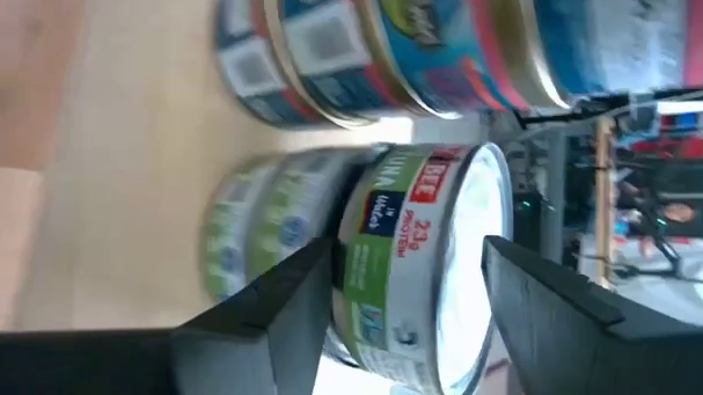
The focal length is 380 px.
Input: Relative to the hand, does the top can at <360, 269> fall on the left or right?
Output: left
